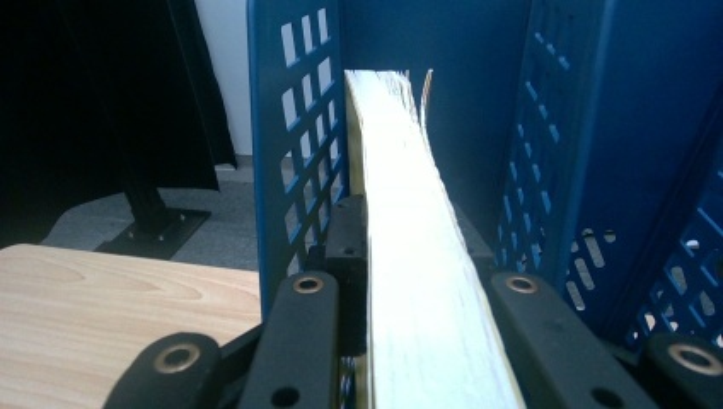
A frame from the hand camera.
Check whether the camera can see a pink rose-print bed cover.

No

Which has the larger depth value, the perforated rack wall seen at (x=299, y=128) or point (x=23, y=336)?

Point (x=23, y=336)

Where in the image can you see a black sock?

I can't find the black sock in this picture.

